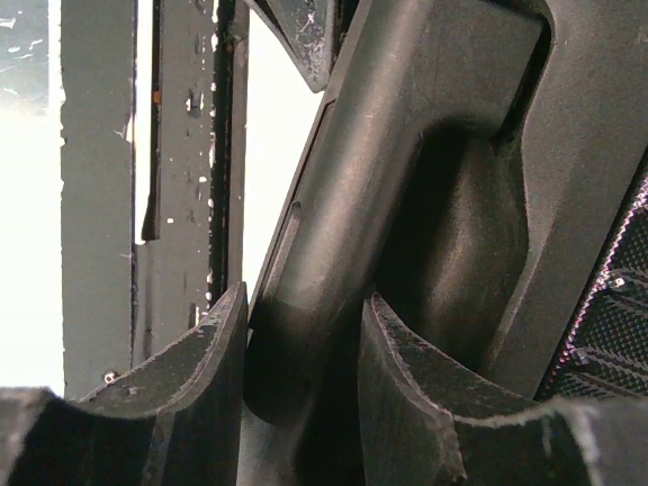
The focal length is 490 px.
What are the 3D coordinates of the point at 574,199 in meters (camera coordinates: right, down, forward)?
(0.067, -0.012, 0.131)

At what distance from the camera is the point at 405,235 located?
142 millimetres

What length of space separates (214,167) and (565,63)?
25.6 centimetres

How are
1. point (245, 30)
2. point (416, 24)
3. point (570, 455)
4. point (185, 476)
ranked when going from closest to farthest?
point (570, 455) → point (185, 476) → point (416, 24) → point (245, 30)

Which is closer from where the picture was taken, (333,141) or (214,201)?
(333,141)

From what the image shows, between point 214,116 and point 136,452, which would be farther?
point 214,116

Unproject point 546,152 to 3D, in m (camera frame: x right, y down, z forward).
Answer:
(0.059, -0.024, 0.130)

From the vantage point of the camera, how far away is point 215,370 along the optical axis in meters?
0.084

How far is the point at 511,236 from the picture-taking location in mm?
138

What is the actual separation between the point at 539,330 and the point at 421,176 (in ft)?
0.176

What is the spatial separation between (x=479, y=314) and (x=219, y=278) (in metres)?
0.241

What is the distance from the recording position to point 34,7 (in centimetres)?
34.4

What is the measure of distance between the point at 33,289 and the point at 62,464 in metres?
0.387

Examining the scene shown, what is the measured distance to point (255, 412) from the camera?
13.5cm

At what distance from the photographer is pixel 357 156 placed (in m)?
0.126

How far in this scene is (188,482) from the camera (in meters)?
0.065

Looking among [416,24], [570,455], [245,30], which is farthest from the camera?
[245,30]

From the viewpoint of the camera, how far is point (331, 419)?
138 millimetres

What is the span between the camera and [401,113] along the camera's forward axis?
124 millimetres

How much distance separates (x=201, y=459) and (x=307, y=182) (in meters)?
0.081

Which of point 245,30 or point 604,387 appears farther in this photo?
point 245,30

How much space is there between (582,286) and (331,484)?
0.091 metres

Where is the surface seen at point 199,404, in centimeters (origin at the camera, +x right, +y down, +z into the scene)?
(-1.9, 2.4, 7.1)
